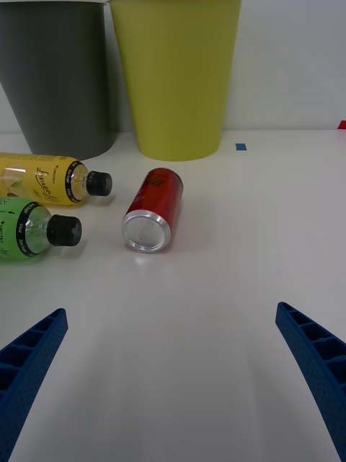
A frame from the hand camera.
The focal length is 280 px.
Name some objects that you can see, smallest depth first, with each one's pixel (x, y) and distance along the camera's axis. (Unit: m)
- green plastic bottle: [27, 229]; 0.267 m
- red soda can: [147, 227]; 0.278 m
- yellow plastic bottle: [48, 180]; 0.347 m
- yellow-green bin: [176, 55]; 0.390 m
- dark gray bin: [53, 73]; 0.420 m

